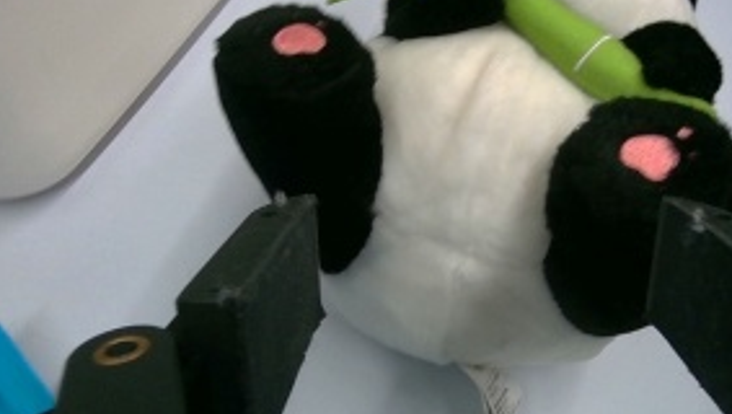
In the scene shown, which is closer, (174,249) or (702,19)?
(174,249)

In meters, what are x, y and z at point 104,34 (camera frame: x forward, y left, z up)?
(0.255, 0.111, 0.074)

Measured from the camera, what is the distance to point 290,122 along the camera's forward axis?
0.154m

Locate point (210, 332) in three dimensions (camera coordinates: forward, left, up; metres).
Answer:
(0.072, 0.019, -0.015)

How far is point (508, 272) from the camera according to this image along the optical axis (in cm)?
16.2

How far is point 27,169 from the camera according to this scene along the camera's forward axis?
0.248 meters

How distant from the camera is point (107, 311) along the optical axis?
0.799 ft

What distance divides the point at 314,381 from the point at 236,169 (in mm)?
110

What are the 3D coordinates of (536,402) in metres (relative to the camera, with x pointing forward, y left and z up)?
(0.222, -0.069, -0.079)

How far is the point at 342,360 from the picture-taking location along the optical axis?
9.12 inches

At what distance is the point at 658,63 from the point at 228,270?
0.477 feet

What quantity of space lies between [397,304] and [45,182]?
0.564 ft

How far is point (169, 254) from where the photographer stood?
0.256 m

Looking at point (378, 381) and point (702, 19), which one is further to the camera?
point (702, 19)

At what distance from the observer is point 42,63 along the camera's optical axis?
0.229m

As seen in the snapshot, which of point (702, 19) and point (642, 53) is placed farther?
point (702, 19)

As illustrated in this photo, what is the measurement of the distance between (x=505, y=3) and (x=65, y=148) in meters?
0.196

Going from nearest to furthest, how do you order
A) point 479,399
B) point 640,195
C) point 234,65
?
point 640,195 < point 234,65 < point 479,399

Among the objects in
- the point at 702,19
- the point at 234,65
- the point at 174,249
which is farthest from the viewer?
the point at 702,19

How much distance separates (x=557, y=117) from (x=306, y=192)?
7.7cm

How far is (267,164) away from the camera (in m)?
0.163

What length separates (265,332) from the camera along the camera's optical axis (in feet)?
0.258

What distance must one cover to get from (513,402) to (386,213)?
0.101 meters
